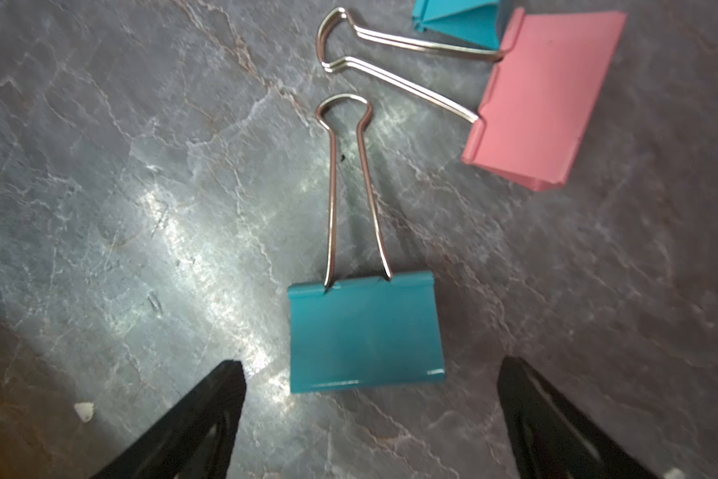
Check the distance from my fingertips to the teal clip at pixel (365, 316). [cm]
The fingertips are 2 cm from the teal clip at pixel (365, 316).

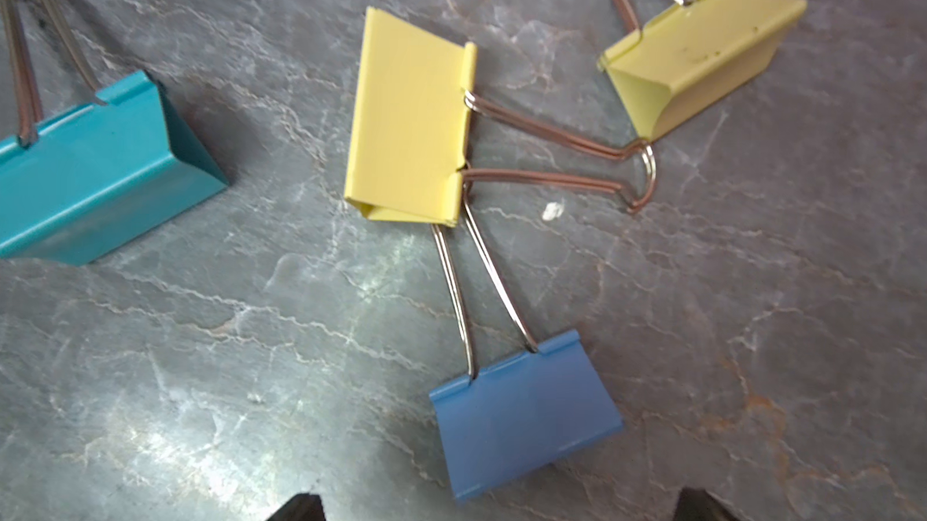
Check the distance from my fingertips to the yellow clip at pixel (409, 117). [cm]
The fingertips are 10 cm from the yellow clip at pixel (409, 117).

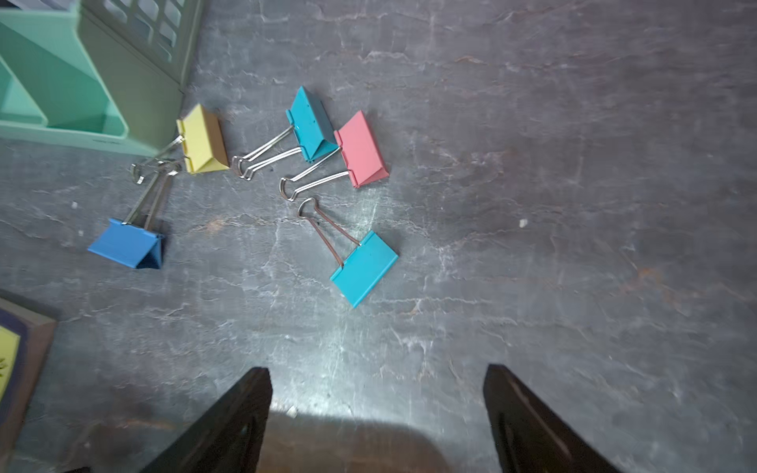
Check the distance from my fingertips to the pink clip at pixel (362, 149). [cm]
The fingertips are 18 cm from the pink clip at pixel (362, 149).

